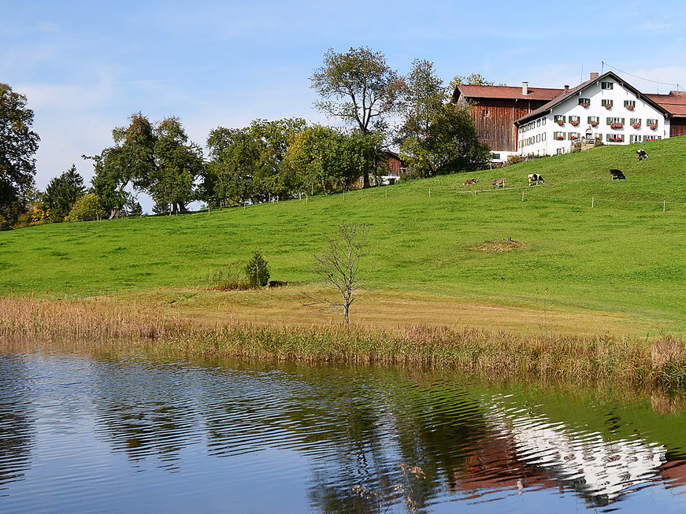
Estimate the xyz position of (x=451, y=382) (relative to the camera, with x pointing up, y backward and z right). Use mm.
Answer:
(-3798, -27530, 3270)

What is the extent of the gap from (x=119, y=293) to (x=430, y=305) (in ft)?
57.5

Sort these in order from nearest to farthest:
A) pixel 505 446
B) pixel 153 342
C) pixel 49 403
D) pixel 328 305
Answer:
pixel 505 446, pixel 49 403, pixel 153 342, pixel 328 305

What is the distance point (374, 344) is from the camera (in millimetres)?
31114

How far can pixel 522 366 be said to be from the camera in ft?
92.2

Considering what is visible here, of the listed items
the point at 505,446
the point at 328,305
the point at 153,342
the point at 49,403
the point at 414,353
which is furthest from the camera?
the point at 328,305

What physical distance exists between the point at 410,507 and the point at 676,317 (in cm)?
2733

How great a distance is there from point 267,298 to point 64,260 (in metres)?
24.0

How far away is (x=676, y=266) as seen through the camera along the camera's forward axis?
5133 centimetres

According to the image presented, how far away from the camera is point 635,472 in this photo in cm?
1771

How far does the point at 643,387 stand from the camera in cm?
2583

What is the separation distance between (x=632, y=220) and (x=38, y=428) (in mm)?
54138

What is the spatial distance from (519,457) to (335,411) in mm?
6213

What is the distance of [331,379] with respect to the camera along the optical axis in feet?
93.5

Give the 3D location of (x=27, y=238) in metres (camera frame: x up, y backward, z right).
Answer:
(1.45, -77.03, -24.76)

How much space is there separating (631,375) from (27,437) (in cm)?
1609

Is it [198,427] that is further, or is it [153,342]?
[153,342]

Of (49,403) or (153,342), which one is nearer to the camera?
(49,403)

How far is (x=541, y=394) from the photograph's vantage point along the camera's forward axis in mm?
25720

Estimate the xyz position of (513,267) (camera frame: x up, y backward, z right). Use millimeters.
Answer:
(-606, -53486, 9985)

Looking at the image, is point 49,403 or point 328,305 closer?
point 49,403

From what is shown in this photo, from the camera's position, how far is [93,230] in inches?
3174

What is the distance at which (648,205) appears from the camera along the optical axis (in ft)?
244
